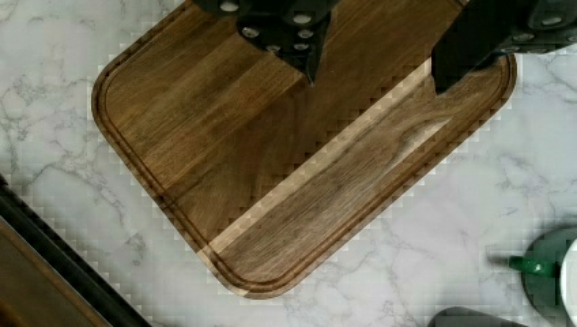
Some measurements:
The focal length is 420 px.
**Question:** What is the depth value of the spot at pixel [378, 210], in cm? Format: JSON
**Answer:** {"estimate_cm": 43.4}

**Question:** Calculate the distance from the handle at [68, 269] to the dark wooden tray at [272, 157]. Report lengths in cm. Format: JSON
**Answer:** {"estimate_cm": 21.2}

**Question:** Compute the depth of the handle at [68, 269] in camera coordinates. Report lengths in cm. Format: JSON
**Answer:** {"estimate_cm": 36.2}

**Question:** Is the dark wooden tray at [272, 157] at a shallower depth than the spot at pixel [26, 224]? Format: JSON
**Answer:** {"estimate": false}

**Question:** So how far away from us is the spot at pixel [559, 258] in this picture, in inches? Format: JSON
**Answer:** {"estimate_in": 15.0}

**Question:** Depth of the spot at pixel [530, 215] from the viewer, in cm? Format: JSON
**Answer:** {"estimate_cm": 44.5}

